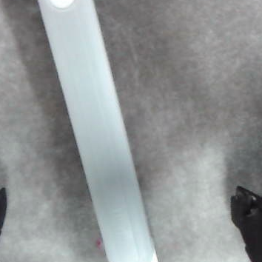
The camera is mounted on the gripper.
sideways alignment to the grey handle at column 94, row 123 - left: 1.0 centimetres
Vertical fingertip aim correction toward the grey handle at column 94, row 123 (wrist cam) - up
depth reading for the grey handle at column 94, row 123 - 12.2 centimetres
